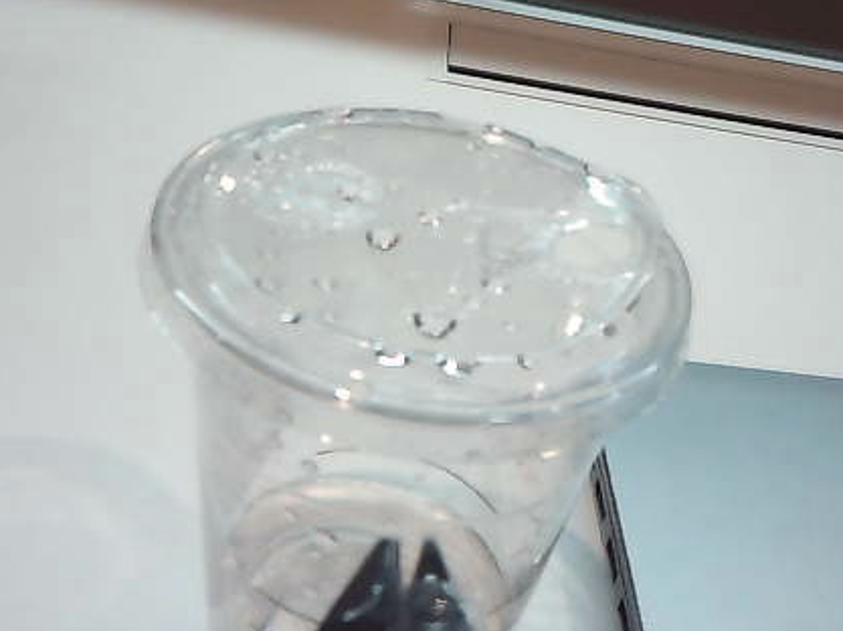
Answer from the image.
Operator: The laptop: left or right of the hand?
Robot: right
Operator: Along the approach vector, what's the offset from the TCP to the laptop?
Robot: 13.7 centimetres
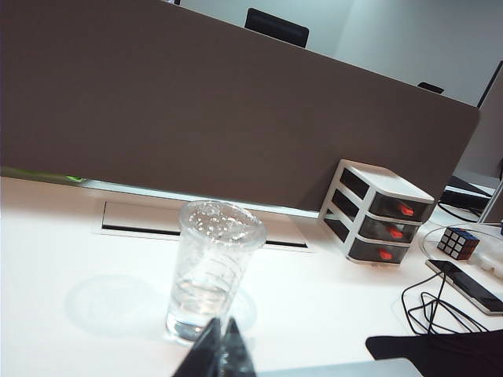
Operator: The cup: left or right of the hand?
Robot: left
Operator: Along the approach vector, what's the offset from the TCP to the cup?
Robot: 21.7 centimetres
